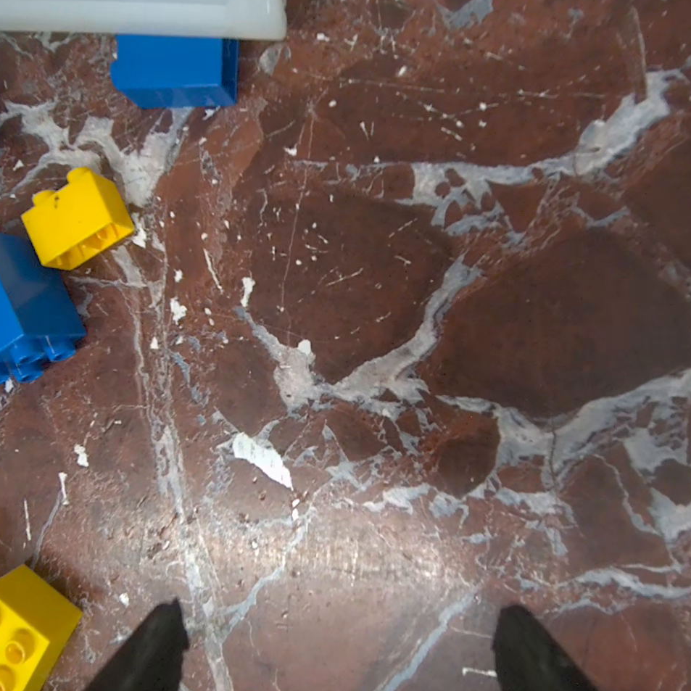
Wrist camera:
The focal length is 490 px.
Which object, the blue brick seen at 0,315 or the adjacent small yellow plastic brick seen at 77,221, has the smaller real-world dimensions?
(1) the blue brick
(2) the adjacent small yellow plastic brick
(2) the adjacent small yellow plastic brick
State which way the blue brick seen at 0,315 must move sideways for it to be horizontally centred in the photo.
(1) left
(2) right
(2) right
